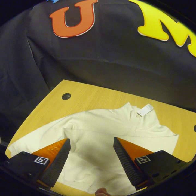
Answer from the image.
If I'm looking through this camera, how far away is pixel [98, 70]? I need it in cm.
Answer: 45.2 centimeters
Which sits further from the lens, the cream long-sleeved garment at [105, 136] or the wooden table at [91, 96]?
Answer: the wooden table
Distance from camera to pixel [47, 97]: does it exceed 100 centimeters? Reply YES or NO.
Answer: NO
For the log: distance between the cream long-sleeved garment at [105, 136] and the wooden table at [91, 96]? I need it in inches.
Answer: 9.9 inches
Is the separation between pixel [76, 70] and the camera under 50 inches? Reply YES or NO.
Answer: YES
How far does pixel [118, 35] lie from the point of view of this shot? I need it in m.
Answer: 0.259 meters
